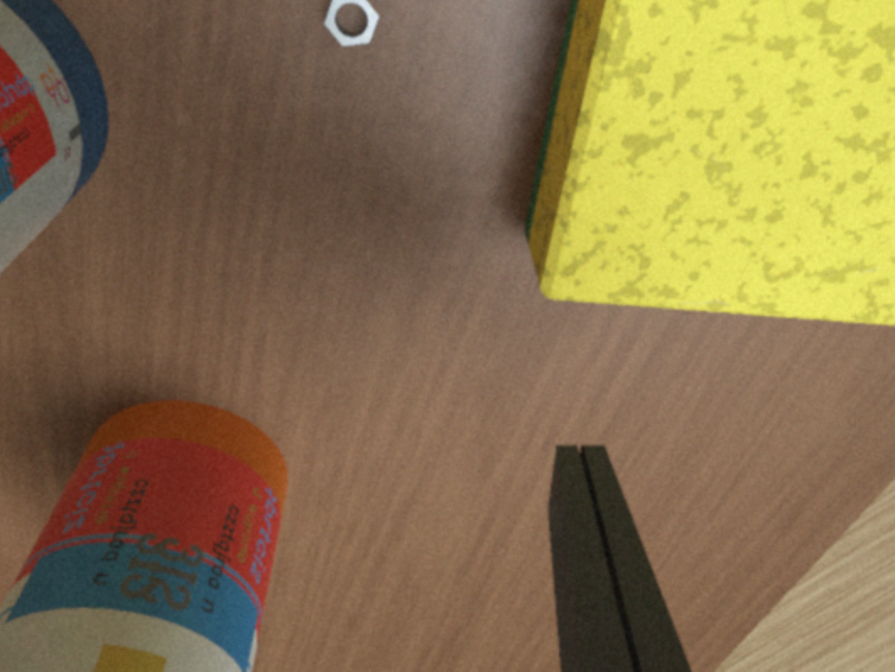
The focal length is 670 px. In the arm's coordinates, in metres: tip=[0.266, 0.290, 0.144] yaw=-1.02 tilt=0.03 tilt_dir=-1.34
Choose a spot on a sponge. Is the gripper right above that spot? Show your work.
Sponge: pixel (757, 137)
Where the gripper would land: (523, 274)
Gap right in the image ~ 0.037 m
Gap up in the image ~ 0.049 m
Image right, in the arm's axes = (cos(yaw), sin(yaw)) = (cos(-1.02), sin(-1.02)) = (0.523, -0.852)
Image up, in the arm's axes = (-sin(yaw), cos(yaw)) = (0.852, 0.523)
Move = gap right * image right + gap up * image up = 0.037 * (0.523, -0.852) + 0.049 * (0.852, 0.523) = (0.061, -0.006) m
Target = tip + move = (0.266, 0.290) + (0.061, -0.006) = (0.327, 0.284) m
Distance to move = sqrt(0.061**2 + (-0.006)**2) = 0.061 m
Lined up (within 0.02 m)? 0.061 >= 0.02, so no
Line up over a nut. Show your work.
Nut: pixel (345, 34)
Where the gripper would land: (523, 274)
Gap right in the image ~ -0.042 m
Gap up in the image ~ 0.063 m
Image right, in the arm's axes = (cos(yaw), sin(yaw)) = (cos(-1.02), sin(-1.02)) = (0.523, -0.852)
Image up, in the arm's axes = (-sin(yaw), cos(yaw)) = (0.852, 0.523)
Move = gap right * image right + gap up * image up = -0.042 * (0.523, -0.852) + 0.063 * (0.852, 0.523) = (0.032, 0.069) m
Target = tip + move = (0.266, 0.290) + (0.032, 0.069) = (0.298, 0.359) m
Distance to move = sqrt(0.032**2 + 0.069**2) = 0.076 m
Lined up already (within 0.02 m)? 0.076 >= 0.02, so no
